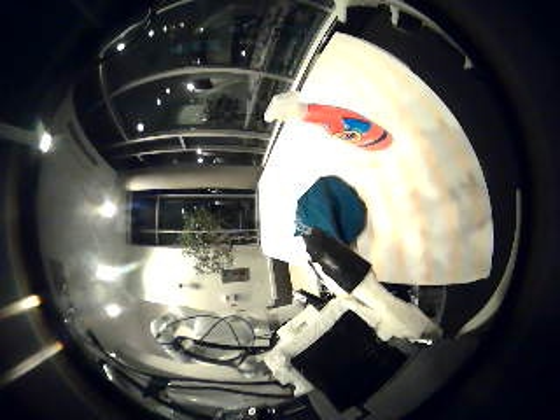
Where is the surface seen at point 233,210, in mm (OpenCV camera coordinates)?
(-1406, 117, 3975)

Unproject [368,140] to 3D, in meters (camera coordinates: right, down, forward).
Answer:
(0.192, -0.144, 0.238)

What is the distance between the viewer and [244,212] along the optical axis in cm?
407.2

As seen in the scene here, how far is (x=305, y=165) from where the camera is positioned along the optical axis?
2.061 feet

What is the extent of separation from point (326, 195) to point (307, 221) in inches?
4.04

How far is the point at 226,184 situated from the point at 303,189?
8.639ft

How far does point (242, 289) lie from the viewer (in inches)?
118.36

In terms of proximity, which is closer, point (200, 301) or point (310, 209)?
point (310, 209)

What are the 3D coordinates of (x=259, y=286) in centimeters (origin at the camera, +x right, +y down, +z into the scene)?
(-51.8, 207.3, 318.0)

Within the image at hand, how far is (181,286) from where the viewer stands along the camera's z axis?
2.469 meters

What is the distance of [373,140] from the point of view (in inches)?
9.22

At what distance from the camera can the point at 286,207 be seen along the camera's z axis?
847mm

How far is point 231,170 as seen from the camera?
285.2 cm

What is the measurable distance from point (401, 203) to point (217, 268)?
276.6 centimetres

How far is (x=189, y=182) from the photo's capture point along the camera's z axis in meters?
2.543

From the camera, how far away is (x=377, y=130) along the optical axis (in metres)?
0.208

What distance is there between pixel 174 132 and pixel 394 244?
3074 millimetres

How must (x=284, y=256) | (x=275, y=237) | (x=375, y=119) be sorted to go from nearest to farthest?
(x=375, y=119)
(x=284, y=256)
(x=275, y=237)

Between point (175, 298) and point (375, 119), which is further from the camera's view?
point (175, 298)

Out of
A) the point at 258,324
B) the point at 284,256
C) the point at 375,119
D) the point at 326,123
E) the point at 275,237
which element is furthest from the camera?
the point at 275,237

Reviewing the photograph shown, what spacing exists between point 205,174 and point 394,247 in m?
3.132

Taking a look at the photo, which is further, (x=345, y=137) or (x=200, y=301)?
(x=200, y=301)

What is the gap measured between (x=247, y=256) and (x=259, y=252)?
341mm
